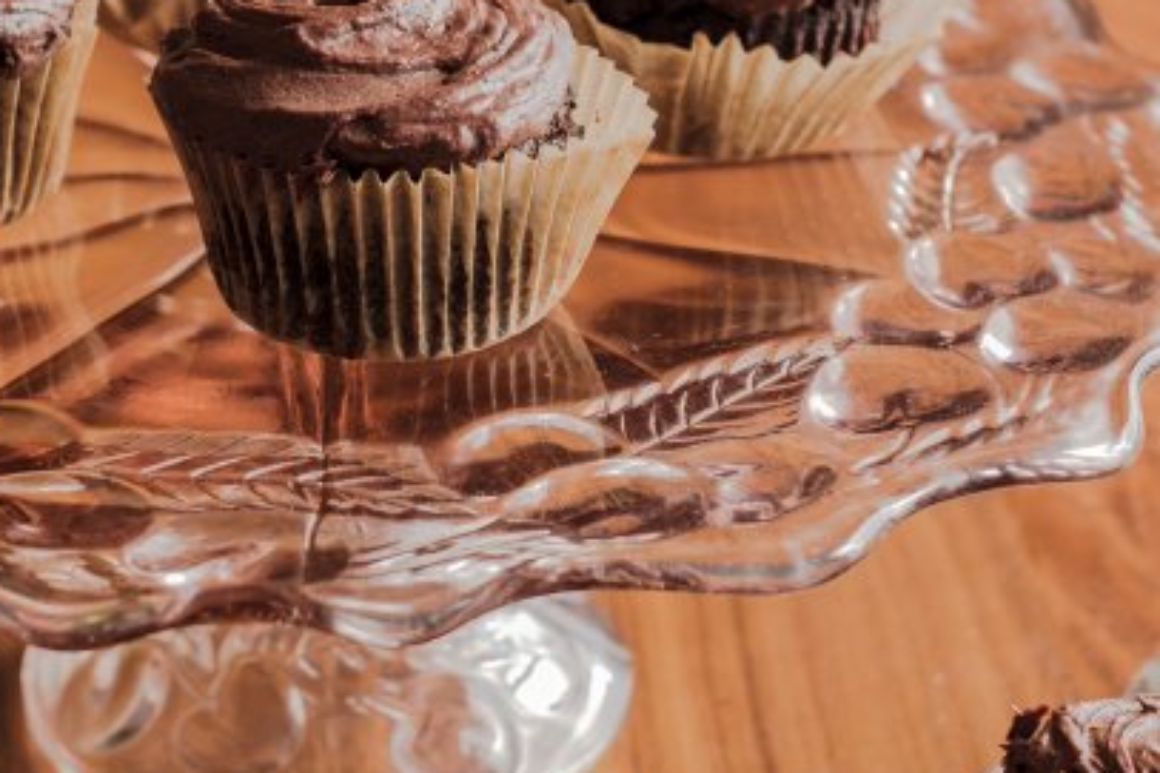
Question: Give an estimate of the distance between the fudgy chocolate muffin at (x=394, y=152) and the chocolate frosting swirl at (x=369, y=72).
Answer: The direct distance between the fudgy chocolate muffin at (x=394, y=152) and the chocolate frosting swirl at (x=369, y=72) works out to 1.3 centimetres.

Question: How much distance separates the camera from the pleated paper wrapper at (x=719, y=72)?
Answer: The z-distance from the camera to the pleated paper wrapper at (x=719, y=72) is 62.4 centimetres.

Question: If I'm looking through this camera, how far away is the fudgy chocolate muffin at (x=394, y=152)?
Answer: Relative to the camera, the fudgy chocolate muffin at (x=394, y=152) sits at a depth of 54.9 centimetres.

